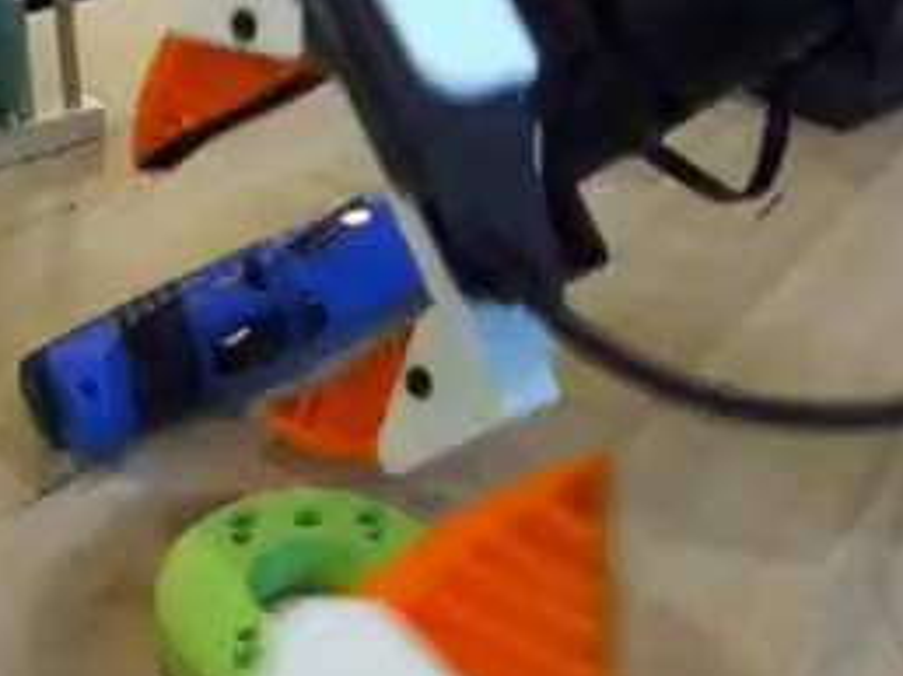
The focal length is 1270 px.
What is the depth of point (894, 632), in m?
0.427
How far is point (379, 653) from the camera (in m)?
0.126
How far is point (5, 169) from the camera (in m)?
0.574
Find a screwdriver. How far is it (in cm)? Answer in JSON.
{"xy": [229, 327], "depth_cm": 44.3}
